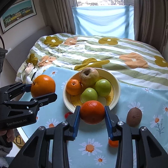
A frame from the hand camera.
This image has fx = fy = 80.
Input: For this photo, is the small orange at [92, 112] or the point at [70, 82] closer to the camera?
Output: Measured from the camera, the closer of the small orange at [92, 112] and the point at [70, 82] is the small orange at [92, 112].
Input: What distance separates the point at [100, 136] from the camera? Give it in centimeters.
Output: Looking through the camera, the point at [100, 136] is about 19.4 centimeters away.
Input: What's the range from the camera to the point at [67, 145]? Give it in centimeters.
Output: The depth of the point at [67, 145] is 19.2 centimeters.
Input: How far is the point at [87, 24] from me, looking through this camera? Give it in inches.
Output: The z-distance from the camera to the point at [87, 24] is 47.2 inches.
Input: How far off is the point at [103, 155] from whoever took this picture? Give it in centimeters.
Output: Seen from the camera, the point at [103, 155] lies at a depth of 15.2 centimeters.
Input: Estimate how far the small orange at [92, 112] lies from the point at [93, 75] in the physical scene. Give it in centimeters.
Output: The small orange at [92, 112] lies at a distance from the point at [93, 75] of about 17.5 centimeters.
